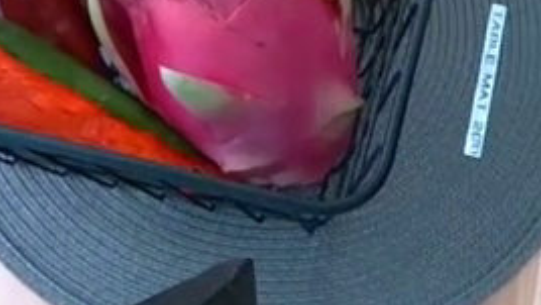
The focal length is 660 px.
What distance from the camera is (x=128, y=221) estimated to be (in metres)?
0.339

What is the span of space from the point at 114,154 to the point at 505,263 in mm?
187

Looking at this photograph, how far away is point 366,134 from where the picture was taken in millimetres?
340

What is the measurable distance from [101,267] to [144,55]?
11.2 centimetres

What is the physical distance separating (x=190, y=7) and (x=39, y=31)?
0.073 meters

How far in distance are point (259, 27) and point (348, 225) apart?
114mm

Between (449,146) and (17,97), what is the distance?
0.196m

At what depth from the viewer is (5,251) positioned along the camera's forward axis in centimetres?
34.1

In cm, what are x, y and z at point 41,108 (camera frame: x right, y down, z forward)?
(-8.2, -1.6, 26.5)

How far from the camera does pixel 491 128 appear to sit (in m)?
0.334

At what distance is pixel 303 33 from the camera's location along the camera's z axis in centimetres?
26.7

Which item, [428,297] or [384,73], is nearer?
[428,297]

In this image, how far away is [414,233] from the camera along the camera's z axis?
0.319 meters

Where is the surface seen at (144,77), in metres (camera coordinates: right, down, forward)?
(-0.049, -0.030, 0.284)

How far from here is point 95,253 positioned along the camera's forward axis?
1.100 ft

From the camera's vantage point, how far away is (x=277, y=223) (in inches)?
12.93

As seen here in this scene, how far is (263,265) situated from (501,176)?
129 millimetres

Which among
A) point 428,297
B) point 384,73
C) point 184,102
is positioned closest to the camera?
point 184,102

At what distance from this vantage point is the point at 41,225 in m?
0.344

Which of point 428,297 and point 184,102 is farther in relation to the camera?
point 428,297

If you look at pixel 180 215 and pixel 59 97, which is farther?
pixel 180 215

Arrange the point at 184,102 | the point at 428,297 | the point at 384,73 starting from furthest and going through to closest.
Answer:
the point at 384,73 > the point at 428,297 > the point at 184,102

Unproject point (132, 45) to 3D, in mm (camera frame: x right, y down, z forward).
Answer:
(-53, -43, 284)
